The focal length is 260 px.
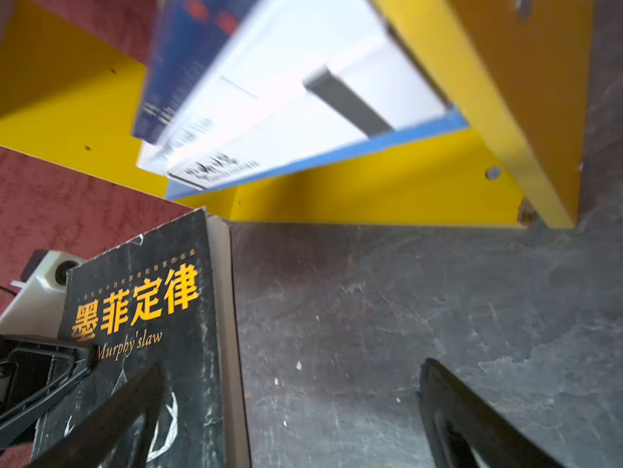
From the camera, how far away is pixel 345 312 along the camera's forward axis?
0.285m

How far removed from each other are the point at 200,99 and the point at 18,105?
45.5 cm

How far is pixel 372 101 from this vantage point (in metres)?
0.093

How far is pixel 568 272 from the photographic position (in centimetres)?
17.5

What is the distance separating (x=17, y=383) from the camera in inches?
6.76

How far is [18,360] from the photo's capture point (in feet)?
0.575

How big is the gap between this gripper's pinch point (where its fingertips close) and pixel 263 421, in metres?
0.305

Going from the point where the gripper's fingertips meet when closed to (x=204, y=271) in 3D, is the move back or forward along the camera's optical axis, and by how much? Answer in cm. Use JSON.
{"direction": "forward", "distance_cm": 6.8}

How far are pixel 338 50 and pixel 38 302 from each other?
0.970 ft

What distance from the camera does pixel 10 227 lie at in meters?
0.529

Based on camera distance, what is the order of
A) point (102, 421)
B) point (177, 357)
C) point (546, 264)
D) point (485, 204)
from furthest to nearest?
1. point (485, 204)
2. point (546, 264)
3. point (177, 357)
4. point (102, 421)

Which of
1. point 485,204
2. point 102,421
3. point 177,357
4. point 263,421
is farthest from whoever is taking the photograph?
point 263,421

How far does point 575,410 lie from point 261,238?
1.247 ft

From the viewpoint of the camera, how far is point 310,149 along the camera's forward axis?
0.447 ft

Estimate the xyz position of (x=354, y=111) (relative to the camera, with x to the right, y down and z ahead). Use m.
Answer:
(0.016, -0.043, 0.100)

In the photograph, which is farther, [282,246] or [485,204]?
[282,246]

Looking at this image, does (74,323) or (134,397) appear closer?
(134,397)

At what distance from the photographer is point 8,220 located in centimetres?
52.8

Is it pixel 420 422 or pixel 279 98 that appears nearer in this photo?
pixel 279 98

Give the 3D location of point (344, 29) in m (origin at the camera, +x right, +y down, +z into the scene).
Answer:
(0.008, -0.050, 0.069)

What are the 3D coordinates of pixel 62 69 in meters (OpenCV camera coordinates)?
(-0.383, -0.237, 0.365)

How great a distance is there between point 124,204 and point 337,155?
0.777m

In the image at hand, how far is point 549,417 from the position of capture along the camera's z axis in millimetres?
167

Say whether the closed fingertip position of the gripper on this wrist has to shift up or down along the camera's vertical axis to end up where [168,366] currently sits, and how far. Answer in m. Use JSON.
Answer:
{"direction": "down", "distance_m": 0.026}

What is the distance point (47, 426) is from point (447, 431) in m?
0.244

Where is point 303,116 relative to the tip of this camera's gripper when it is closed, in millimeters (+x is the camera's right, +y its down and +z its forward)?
(6, -94, 15)

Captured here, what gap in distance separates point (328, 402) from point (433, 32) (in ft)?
0.959
